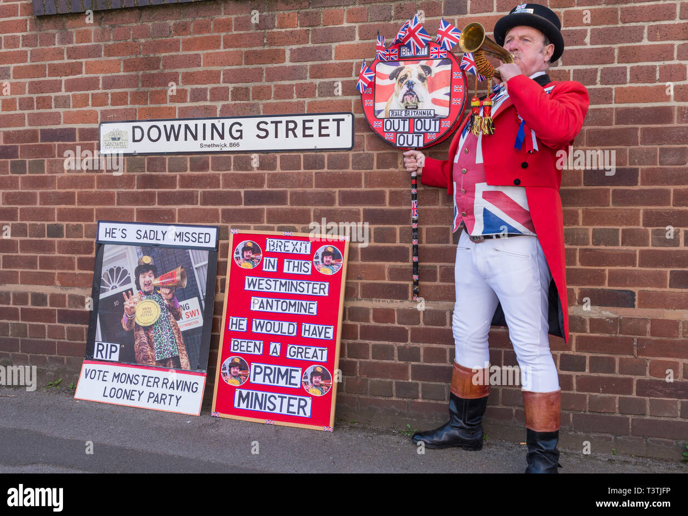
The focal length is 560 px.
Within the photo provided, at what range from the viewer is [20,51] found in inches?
168

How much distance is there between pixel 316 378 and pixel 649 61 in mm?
2772

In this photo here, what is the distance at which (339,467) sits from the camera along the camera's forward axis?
3134mm

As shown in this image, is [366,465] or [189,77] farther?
[189,77]

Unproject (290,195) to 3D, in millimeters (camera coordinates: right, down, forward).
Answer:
(-368, -427, 3819)

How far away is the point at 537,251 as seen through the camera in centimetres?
295

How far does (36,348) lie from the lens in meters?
4.36

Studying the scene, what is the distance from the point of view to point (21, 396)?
4152 mm

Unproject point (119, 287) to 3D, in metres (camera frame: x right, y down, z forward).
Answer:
(-1.67, 0.22, 4.12)

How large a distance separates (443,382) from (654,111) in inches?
80.9

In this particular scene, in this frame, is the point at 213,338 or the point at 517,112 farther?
the point at 213,338

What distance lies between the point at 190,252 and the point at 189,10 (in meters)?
1.71

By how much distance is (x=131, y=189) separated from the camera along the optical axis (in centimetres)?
412

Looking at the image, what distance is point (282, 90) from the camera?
3.78 m

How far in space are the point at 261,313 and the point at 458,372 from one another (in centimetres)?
136

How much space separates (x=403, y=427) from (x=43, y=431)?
2320 mm

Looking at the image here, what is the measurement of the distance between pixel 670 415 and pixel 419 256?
5.72ft

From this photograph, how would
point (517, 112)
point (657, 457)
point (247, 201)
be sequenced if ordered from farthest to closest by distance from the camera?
point (247, 201) > point (657, 457) > point (517, 112)

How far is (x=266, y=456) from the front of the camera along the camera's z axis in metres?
3.24

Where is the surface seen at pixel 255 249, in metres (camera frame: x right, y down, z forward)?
(-0.61, -0.06, 3.83)

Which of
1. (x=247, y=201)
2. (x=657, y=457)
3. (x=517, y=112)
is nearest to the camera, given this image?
(x=517, y=112)

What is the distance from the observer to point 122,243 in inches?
162
